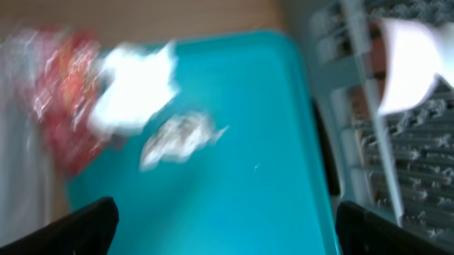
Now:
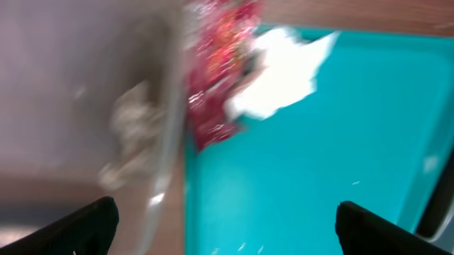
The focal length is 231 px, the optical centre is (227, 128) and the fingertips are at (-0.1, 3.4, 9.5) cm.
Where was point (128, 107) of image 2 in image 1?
out of view
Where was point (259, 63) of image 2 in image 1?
[113, 80]
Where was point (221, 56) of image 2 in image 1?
[74, 83]
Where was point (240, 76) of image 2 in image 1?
[99, 95]
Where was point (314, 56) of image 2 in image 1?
[162, 61]
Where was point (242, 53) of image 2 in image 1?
[94, 76]
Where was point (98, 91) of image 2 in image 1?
out of view
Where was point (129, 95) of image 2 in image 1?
out of view
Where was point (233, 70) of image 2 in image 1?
[90, 91]
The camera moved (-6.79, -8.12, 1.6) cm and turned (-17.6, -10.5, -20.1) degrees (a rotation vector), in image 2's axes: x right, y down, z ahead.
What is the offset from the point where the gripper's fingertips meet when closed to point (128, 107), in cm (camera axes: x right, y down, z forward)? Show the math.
Same point in image 1: out of view, so can't triangulate
Depth by eye ≈ 19.6 cm
Right of the camera = (x − centre x) × depth ÷ focal length = (128 − 227) × 19.6 ÷ 231 = -8.4 cm
Down from the camera = (y − centre y) × depth ÷ focal length = (107 − 128) × 19.6 ÷ 231 = -1.8 cm
From the fingertips = (right, down, depth) − fingertips = (-8.4, -1.8, 19.6) − (-0.1, 3.4, 9.5) = (-8.3, -5.2, 10.1) cm
Would closing now pinch that exact spot? no
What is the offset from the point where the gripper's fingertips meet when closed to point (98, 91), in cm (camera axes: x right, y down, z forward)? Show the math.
Same point in image 1: out of view, so can't triangulate
Depth by eye ≈ 22.0 cm
Right of the camera = (x − centre x) × depth ÷ focal length = (98 − 227) × 22.0 ÷ 231 = -12.3 cm
Down from the camera = (y − centre y) × depth ÷ focal length = (91 − 128) × 22.0 ÷ 231 = -3.5 cm
From the fingertips = (right, down, depth) − fingertips = (-12.3, -3.5, 22.0) − (-0.1, 3.4, 9.5) = (-12.2, -6.9, 12.5) cm
Would closing now pinch that exact spot? no
